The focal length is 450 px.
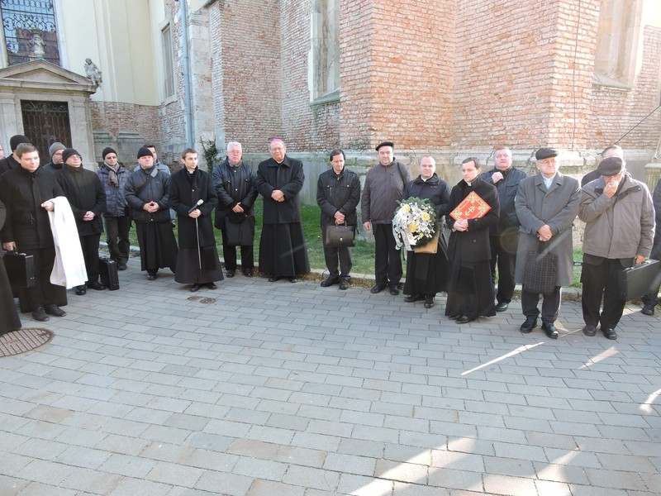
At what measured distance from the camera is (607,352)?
14.9 ft

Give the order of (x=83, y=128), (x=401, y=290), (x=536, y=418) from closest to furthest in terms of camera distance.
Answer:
1. (x=536, y=418)
2. (x=401, y=290)
3. (x=83, y=128)

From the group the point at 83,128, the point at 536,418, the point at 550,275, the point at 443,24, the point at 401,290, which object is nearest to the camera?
the point at 536,418

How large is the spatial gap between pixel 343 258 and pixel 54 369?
391 centimetres

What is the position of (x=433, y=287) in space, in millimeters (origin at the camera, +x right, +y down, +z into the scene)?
(1351, 515, 5918)

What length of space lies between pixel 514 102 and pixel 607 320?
500cm

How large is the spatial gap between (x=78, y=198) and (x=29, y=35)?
56.0 ft

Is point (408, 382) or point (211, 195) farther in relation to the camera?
point (211, 195)

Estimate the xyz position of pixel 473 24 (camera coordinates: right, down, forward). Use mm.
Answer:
(2885, -4497, 9070)

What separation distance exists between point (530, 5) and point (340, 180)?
4.93 meters

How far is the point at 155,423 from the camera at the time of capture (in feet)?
11.0

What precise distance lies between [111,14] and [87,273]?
17.7 meters

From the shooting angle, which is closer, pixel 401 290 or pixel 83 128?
pixel 401 290

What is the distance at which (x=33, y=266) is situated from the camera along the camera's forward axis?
5.31 m

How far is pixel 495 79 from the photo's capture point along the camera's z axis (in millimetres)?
8750

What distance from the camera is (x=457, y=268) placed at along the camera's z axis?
17.7 feet

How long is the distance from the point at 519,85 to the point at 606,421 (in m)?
6.71

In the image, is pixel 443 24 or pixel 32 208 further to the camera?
pixel 443 24

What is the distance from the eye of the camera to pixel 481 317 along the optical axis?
5504mm

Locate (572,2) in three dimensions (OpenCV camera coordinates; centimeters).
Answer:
(412, -419, 769)

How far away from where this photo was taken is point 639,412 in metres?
3.49

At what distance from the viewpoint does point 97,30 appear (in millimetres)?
19531

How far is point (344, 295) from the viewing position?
6469mm
